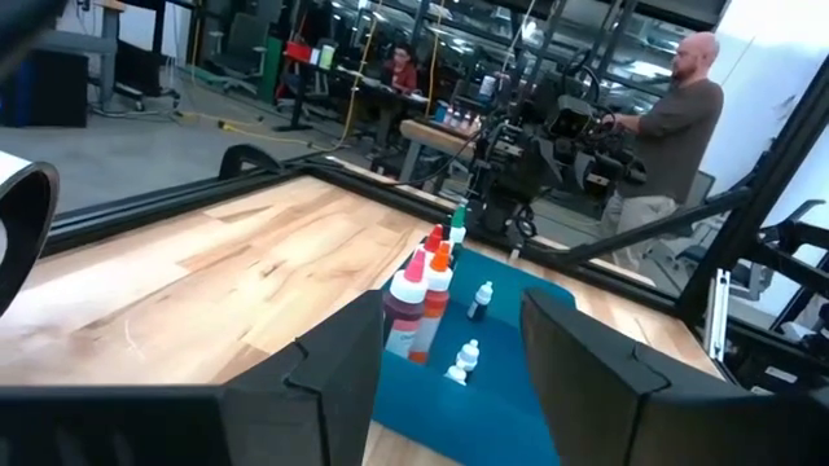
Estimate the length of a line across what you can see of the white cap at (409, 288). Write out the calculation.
True size ≈ 2.6 cm
Endpoints: (392, 281), (425, 295)
Size in the image = sqrt((425 - 392)^2 + (295 - 281)^2) = 36 px
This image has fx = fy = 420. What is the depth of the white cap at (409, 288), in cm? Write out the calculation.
Distance from the camera = focal length * true size / size in the image = 420 * 2.6 / 36 = 30.3 cm
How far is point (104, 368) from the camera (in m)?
0.281
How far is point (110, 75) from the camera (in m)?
3.221
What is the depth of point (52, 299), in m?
0.322
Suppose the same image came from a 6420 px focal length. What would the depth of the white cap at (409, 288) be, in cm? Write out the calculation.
Distance from the camera = focal length * true size / size in the image = 6420 * 2.6 / 36 = 463.7 cm
